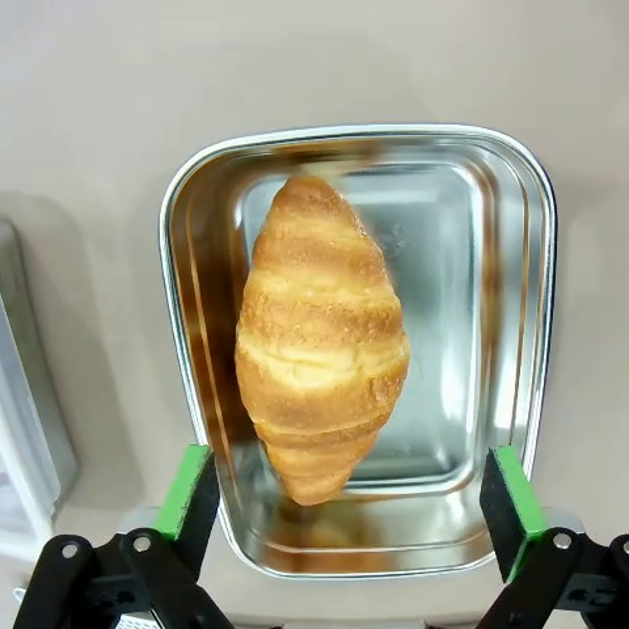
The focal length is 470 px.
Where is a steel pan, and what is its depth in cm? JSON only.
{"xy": [446, 354], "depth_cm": 21.3}
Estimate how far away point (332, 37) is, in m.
0.169
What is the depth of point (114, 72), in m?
0.173
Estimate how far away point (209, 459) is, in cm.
12.8
